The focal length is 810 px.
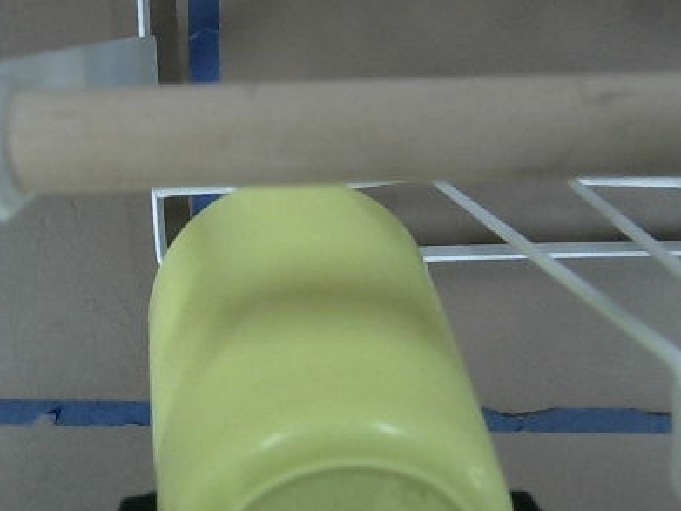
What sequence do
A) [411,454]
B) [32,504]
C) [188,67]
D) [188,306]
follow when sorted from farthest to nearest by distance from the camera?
[32,504] > [188,67] > [188,306] > [411,454]

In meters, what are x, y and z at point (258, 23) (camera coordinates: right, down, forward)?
(-0.026, -0.075, 0.260)

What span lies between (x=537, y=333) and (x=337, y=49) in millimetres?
123

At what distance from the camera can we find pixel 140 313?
0.932ft

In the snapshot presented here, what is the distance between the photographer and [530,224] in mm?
286

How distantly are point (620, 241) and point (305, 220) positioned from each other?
16.3 centimetres

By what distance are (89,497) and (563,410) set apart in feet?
0.590

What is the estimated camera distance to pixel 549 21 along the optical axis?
26.9 cm

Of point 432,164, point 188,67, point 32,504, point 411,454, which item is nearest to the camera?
point 432,164

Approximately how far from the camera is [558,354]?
0.987 ft

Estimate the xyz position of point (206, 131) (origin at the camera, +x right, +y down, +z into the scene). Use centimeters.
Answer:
(-1.6, -1.5, 9.6)

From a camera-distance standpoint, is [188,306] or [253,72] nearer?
[188,306]

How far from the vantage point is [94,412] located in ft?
0.961

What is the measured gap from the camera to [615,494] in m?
0.318

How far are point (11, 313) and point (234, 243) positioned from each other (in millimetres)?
155

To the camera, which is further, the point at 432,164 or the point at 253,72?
the point at 253,72

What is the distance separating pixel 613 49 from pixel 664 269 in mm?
79

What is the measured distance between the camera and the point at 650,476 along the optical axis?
1.041 feet

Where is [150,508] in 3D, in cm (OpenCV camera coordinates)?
(-3.4, 4.5, 14.2)

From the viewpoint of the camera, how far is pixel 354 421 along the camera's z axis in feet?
0.397

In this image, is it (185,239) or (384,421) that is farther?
(185,239)

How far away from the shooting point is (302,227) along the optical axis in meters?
0.161
